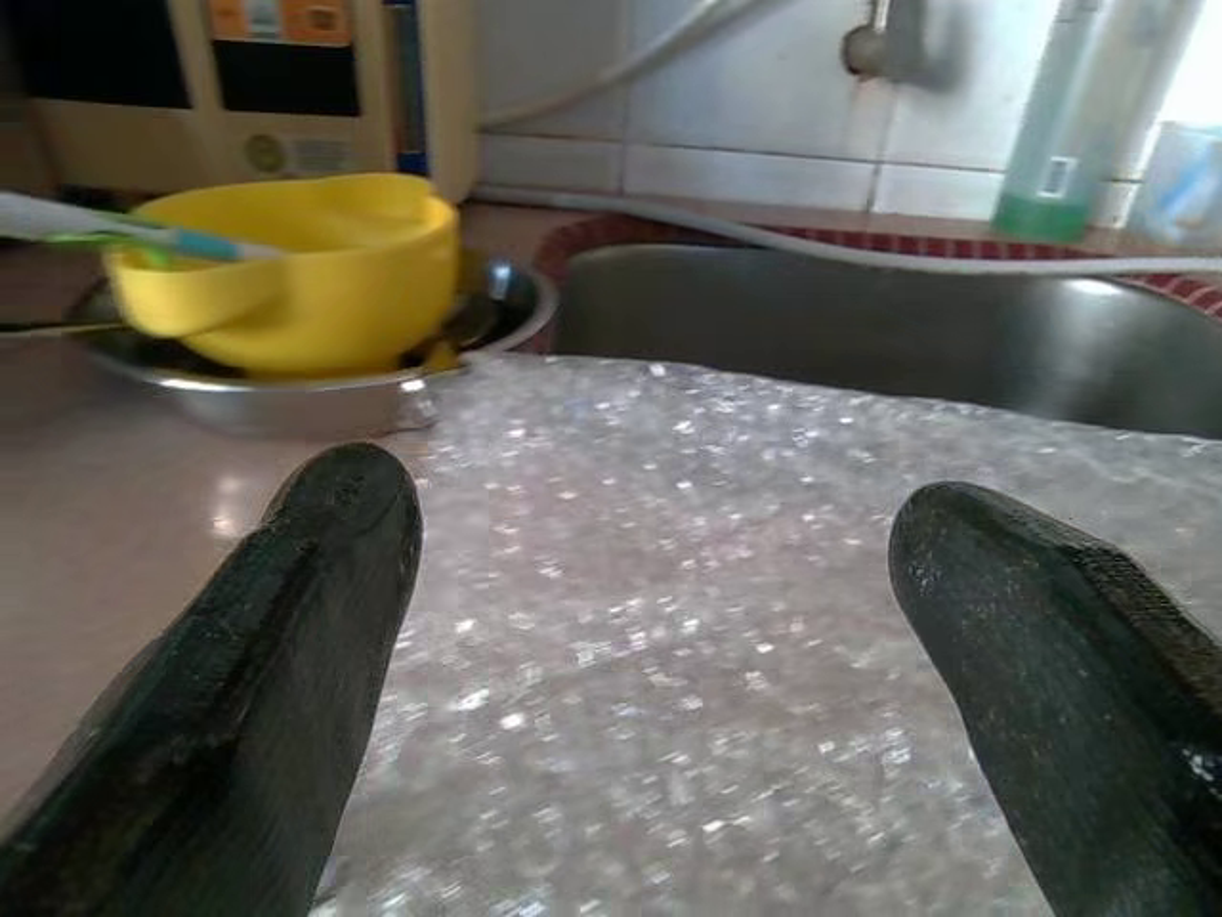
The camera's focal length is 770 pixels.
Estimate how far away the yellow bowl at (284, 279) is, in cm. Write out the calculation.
Physical span ≈ 10.4 cm
Edges: (117, 292), (456, 266)
Span in the image = √((456 − 117)² + (292 − 266)²) = 340 px
Distance from the camera = focal length × physical span ÷ span in the image = 770 × 10.4 ÷ 340 = 23.6 cm
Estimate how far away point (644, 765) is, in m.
0.131
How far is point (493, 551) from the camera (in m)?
0.171
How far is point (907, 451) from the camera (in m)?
0.201
